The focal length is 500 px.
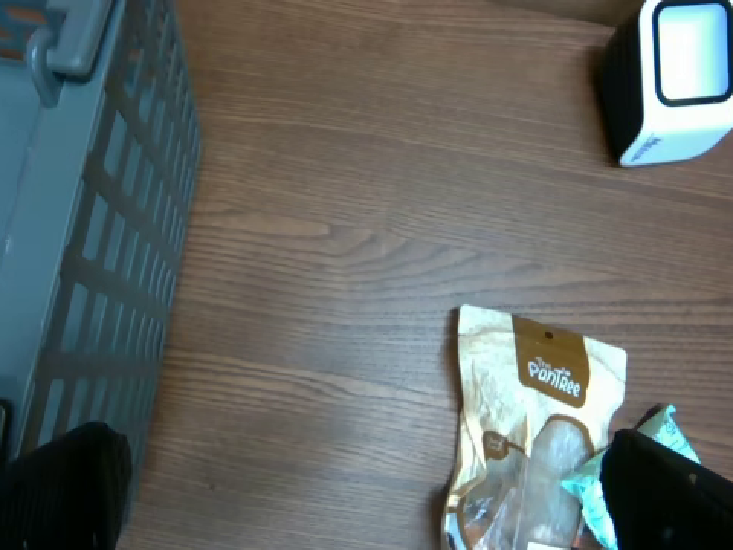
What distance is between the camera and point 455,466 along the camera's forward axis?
1.273 feet

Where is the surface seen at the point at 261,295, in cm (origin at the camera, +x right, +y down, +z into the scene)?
(-8.5, 1.7, 40.4)

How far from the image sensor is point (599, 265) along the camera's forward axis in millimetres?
441

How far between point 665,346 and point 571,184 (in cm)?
16.4

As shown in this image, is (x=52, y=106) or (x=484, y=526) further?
(x=484, y=526)

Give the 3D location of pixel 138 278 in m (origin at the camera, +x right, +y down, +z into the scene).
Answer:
(-0.122, 0.002, 0.264)

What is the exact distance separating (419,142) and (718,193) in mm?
290

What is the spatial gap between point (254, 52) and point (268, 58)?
0.045 feet

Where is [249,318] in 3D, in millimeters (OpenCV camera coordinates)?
(-94, 35, 399)

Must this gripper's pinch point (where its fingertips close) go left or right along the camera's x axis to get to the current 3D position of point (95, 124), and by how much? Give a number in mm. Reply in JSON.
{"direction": "left", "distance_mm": 83}

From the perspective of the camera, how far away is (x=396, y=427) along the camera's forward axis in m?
0.395

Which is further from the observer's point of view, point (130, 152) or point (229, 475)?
point (229, 475)

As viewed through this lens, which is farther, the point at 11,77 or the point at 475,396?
the point at 11,77

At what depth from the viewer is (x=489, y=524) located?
0.353m

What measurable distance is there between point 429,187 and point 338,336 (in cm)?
15.4

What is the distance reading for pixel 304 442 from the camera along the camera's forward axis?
1.262 ft

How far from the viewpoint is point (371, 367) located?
0.402m

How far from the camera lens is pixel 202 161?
1.382 ft

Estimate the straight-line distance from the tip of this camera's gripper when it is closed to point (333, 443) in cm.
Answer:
30.9

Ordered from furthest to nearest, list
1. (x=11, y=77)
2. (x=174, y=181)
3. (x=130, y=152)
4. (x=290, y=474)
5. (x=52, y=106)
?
(x=11, y=77), (x=290, y=474), (x=174, y=181), (x=130, y=152), (x=52, y=106)

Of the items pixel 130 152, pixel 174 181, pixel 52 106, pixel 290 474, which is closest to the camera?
pixel 52 106

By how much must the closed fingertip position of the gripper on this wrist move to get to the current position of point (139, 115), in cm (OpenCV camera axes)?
(-10.0, -10.6, 12.6)

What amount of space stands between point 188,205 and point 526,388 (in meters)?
0.290

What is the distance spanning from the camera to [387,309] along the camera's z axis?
0.413m

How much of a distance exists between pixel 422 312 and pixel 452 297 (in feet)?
0.098

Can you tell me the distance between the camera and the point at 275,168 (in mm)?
428

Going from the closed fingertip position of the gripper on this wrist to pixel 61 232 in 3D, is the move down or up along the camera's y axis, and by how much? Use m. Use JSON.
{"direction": "up", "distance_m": 0.046}
